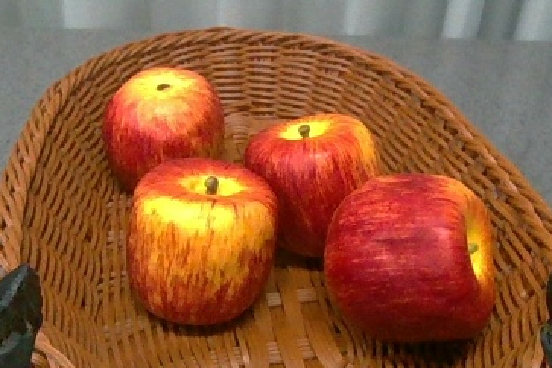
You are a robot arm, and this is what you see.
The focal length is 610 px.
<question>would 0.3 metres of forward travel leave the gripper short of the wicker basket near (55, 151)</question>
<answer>nope</answer>
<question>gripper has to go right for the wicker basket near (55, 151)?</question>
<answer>nope</answer>
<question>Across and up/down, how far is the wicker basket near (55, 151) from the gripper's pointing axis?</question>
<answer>left by 0.103 metres; down by 0.098 metres</answer>
